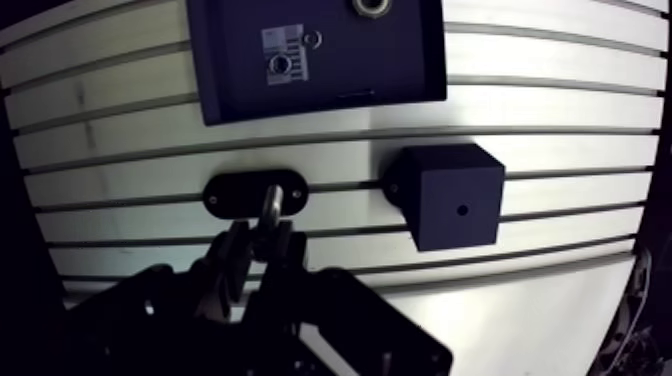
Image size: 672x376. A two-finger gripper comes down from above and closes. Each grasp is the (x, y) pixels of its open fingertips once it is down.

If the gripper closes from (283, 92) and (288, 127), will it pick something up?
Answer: Yes

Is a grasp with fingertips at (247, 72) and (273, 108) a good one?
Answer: No

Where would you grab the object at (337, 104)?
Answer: [[315, 92], [319, 120]]

